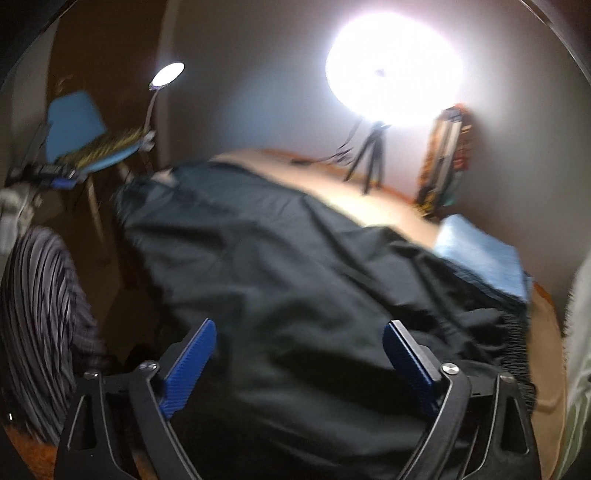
Work out whether the surface at <405, 251> or the surface at <260, 380> is the more distant one.

The surface at <405, 251>.

Of the two, the surface at <243, 89> and the surface at <163, 117>, which is closest to the camera?

The surface at <243, 89>.

whats closer to the camera the surface at <362, 427> or the surface at <461, 107>

The surface at <362, 427>.

Tell me the distance between the camera and the surface at <104, 264>.

About 76.1 cm.

How far are the surface at <260, 380> and the surface at <243, 89> from each other?

About 110.3 cm.

Tell me the distance between the surface at <163, 117> and the surface at <461, 107>.

About 203.1 cm.

